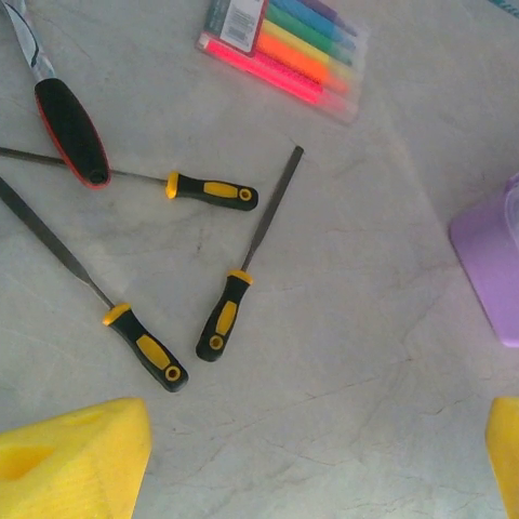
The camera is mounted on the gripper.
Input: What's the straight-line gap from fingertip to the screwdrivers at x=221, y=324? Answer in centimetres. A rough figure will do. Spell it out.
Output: eighteen centimetres
